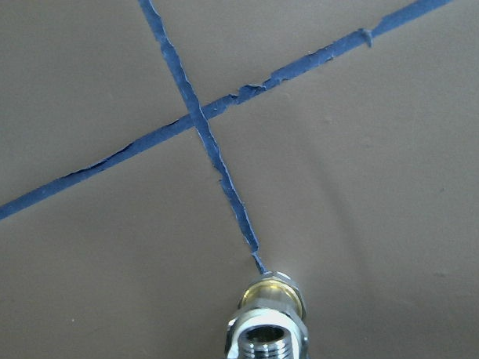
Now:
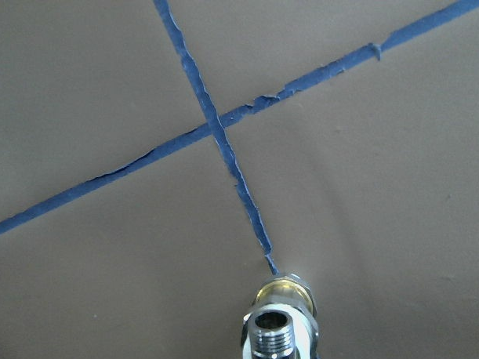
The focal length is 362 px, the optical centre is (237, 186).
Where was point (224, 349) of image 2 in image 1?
[210, 352]
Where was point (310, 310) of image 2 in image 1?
[299, 313]
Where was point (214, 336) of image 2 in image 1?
[199, 339]
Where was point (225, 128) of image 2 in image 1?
[208, 120]
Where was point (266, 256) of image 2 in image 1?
[253, 254]
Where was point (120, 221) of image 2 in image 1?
[98, 219]
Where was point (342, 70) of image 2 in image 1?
[332, 58]
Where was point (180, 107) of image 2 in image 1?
[160, 98]
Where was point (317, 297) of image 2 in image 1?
[306, 297]
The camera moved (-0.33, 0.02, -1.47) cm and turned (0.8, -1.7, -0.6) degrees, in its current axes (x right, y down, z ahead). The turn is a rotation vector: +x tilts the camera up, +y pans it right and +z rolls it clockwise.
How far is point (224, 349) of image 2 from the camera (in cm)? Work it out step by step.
In image 1: (210, 352)
Lens distortion: small
Without the rotation = (210, 352) rotated by (-0.8, 1.7, 0.6) degrees = (219, 358)
Shift in y = 358 − 349 = 9 px, too small to triangulate
Depth by eye ≈ 28.1 cm
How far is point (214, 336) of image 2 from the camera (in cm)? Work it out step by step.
In image 1: (199, 339)
Lens distortion: small
Without the rotation = (199, 339) rotated by (-0.8, 1.7, 0.6) degrees = (208, 344)
Shift in y = 344 − 336 = 8 px, too small to triangulate
Depth by eye ≈ 28.2 cm
